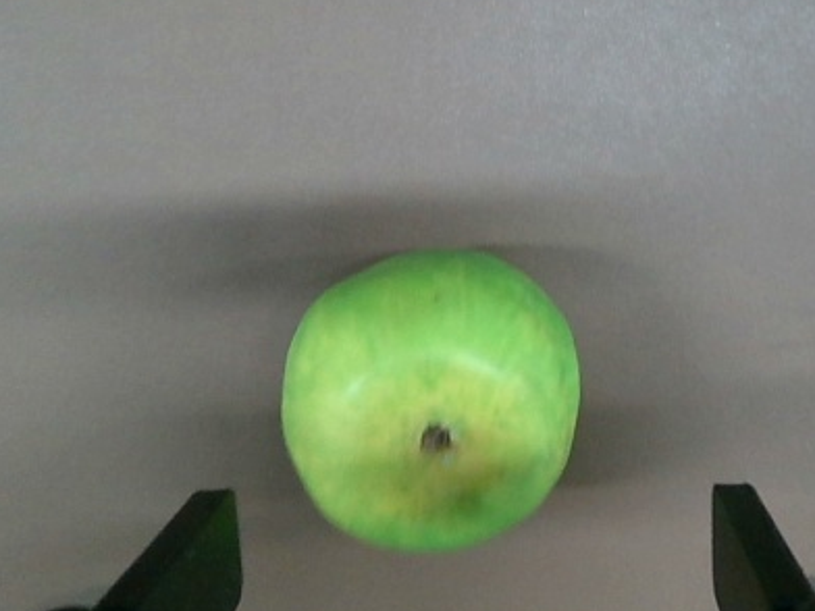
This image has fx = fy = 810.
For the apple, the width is 74 mm.
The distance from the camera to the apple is 188 mm.
